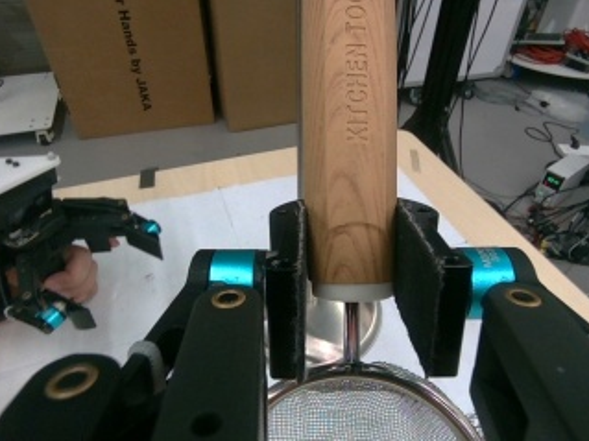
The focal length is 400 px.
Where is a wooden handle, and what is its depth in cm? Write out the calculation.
Pixel: (348, 24)
Edges: (301, 149), (394, 149)
Span in the image = 394 - 301 = 93 px
True span ≈ 2.3 cm
Distance = focal length * true span / span in the image = 400 * 2.3 / 93 = 9.9 cm
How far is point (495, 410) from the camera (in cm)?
6.7
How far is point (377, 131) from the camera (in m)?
0.099
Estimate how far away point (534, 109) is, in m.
2.230
